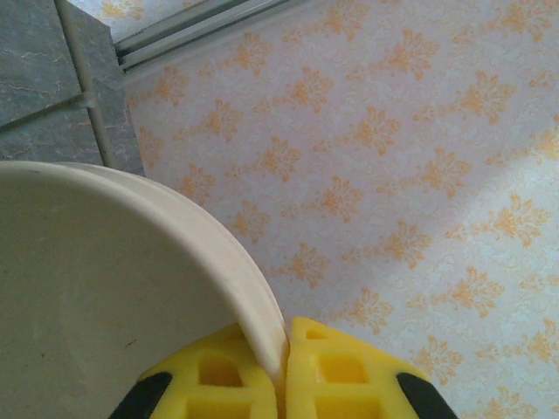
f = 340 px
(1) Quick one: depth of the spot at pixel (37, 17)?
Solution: 12.7 in
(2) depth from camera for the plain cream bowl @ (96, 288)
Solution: 4.4 in
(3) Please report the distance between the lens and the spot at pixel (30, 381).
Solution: 4.5 in
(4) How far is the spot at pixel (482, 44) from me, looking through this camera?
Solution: 14.9 in
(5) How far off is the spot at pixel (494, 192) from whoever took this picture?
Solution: 15.1 in
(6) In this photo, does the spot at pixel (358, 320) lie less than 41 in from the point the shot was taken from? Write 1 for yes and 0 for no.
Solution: 1
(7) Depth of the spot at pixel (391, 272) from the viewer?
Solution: 16.4 in
